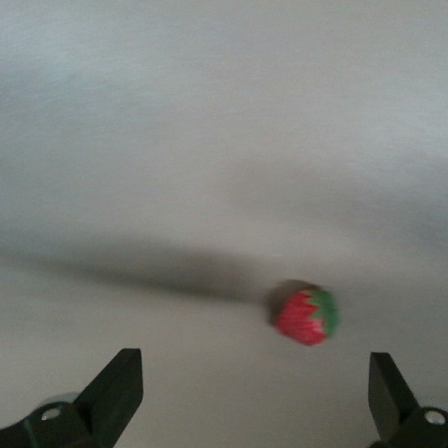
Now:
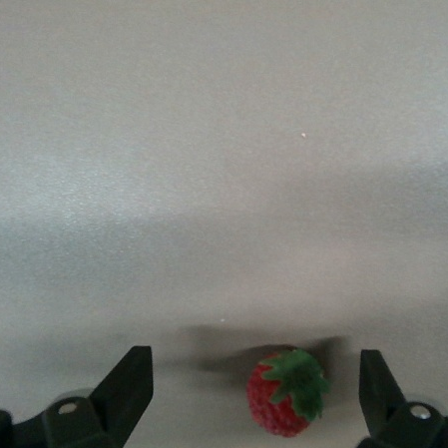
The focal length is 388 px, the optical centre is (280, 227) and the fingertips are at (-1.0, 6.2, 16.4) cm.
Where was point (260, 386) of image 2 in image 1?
[301, 307]
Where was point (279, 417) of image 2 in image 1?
[311, 330]
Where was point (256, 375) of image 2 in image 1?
[299, 299]
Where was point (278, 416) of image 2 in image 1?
[310, 329]
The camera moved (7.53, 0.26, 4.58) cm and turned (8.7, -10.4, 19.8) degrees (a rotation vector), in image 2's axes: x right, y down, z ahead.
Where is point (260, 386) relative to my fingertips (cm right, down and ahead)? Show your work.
In image 1: (301, 307)
Lens distortion: small
Without the rotation = (301, 307) rotated by (-8.7, 10.4, -19.8) degrees = (413, 348)
Shift in x = 413 - 260 = 153 px
Pixels from centre = 413 - 280 = 133 px
Depth = (focal length · move right - pixels from centre · move ahead) / shift = (388 · 7.53 - 133 · 4.58) / 153 = (2921.64 - 609.14) / 153 = 2312.5 / 153 = 15.1 cm
Right of the camera = (x - centre x) · depth / focal length = (260 - 280) · 15.1 / 388 = -0.8 cm
Down from the camera = (y - centre y) · depth / focal length = (386 - 227) · 15.1 / 388 = 6.2 cm
From the fingertips = (right, down, depth) - fingertips = (-0.8, 6.2, 15.1) - (-1.0, 6.2, 16.4) = (0.2, 0.0, -1.3) cm
Between the fingers? yes
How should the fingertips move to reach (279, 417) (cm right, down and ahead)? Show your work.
In image 1: (311, 330)
Lens distortion: small
Without the rotation = (311, 330) rotated by (-8.7, 10.4, -19.8) degrees = (434, 370)
Shift in x = 434 - 279 = 155 px
Pixels from centre = 434 - 280 = 154 px
Depth = (focal length · move right - pixels from centre · move ahead) / shift = (388 · 7.53 - 154 · 4.58) / 155 = (2921.64 - 705.32) / 155 = 2216.32 / 155 = 14.3 cm
Right of the camera = (x - centre x) · depth / focal length = (279 - 280) · 14.3 / 388 = 0.0 cm
Down from the camera = (y - centre y) · depth / focal length = (417 - 227) · 14.3 / 388 = 7.0 cm
From the fingertips = (right, down, depth) - fingertips = (0.0, 7.0, 14.3) - (-1.0, 6.2, 16.4) = (1.0, 0.8, -2.1) cm
Between the fingers? yes
